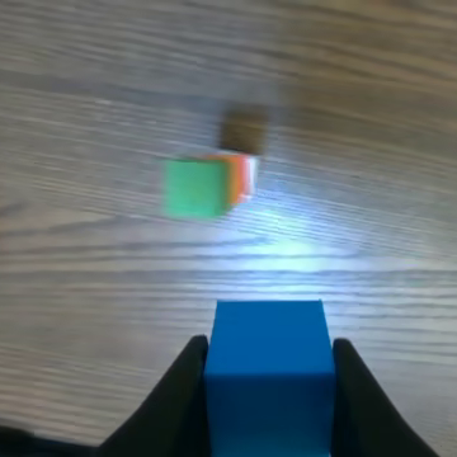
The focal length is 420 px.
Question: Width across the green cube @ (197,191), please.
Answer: 0.029 metres

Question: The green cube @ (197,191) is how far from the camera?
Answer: 0.194 metres

